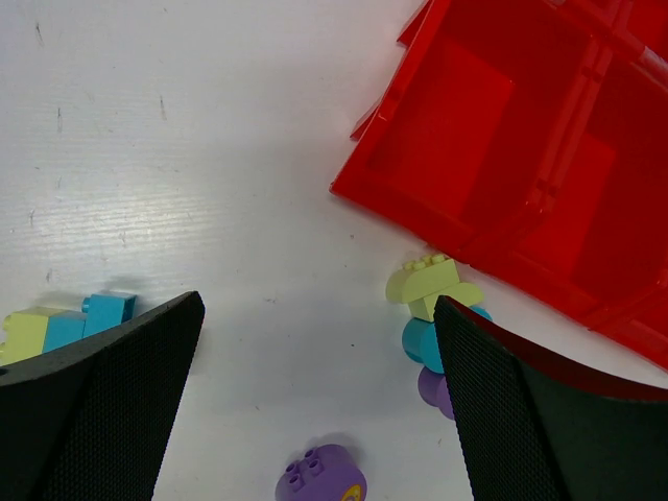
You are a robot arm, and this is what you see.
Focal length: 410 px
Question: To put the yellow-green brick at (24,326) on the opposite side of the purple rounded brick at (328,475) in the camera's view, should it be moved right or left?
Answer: right

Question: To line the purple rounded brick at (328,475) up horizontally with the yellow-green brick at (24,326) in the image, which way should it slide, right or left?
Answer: left

